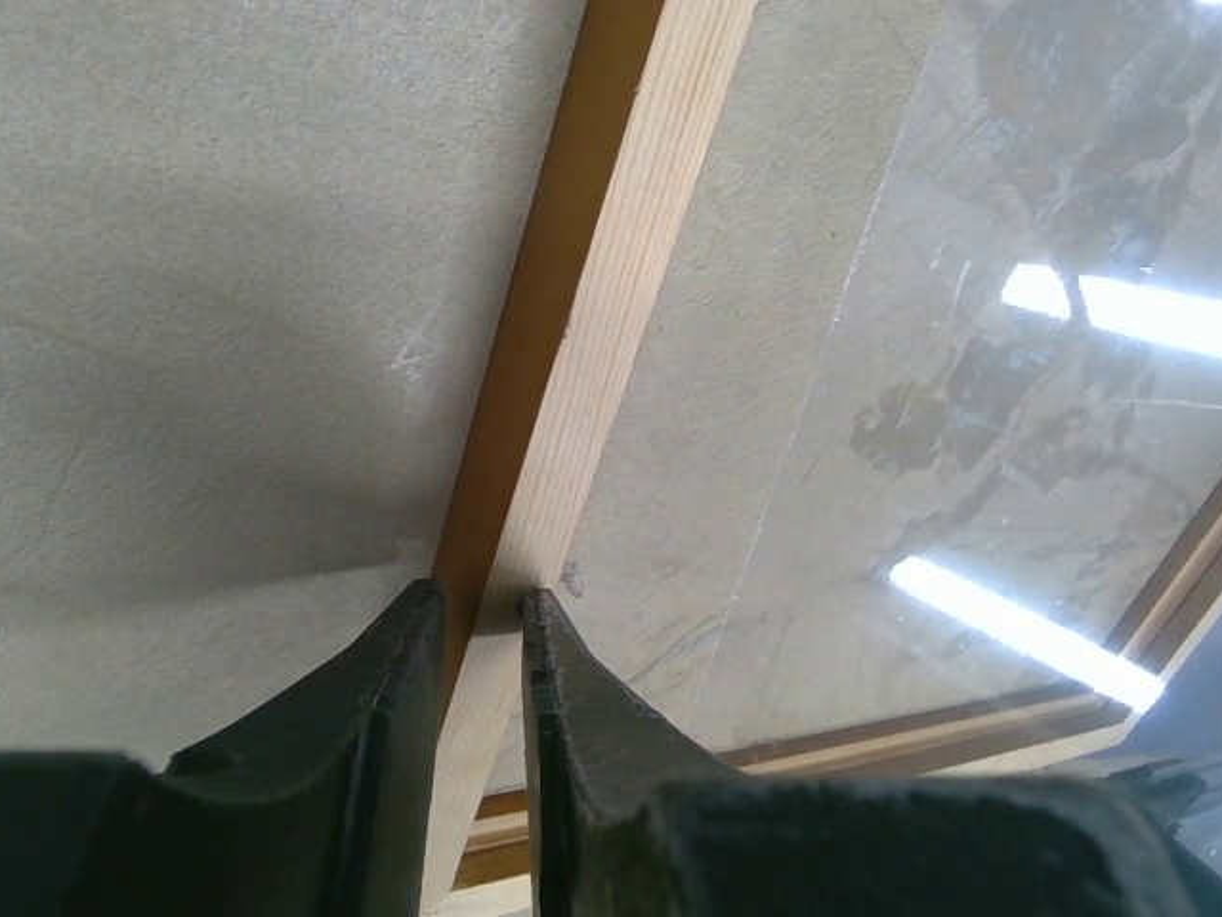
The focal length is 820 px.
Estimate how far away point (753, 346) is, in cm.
16.9
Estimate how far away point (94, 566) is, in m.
0.131
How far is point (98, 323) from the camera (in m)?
0.114
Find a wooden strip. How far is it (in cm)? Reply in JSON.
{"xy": [657, 48], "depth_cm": 11.4}
